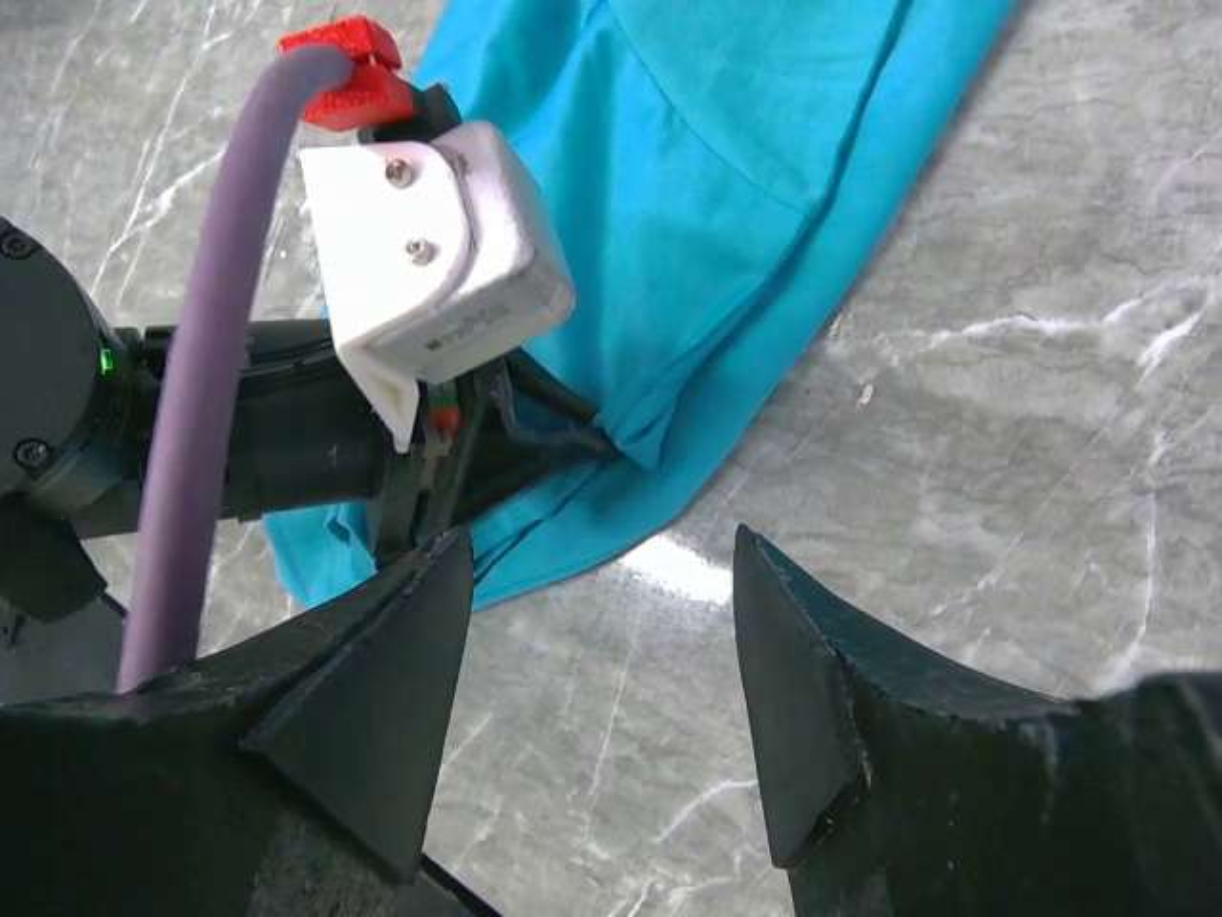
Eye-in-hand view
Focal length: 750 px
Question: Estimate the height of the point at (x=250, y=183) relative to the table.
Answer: 8.4 inches

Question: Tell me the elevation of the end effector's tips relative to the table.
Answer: 6.1 inches

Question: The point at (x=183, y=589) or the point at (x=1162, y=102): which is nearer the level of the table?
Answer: the point at (x=1162, y=102)

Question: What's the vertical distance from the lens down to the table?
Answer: 11.2 inches

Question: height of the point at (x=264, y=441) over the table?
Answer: 6.0 inches

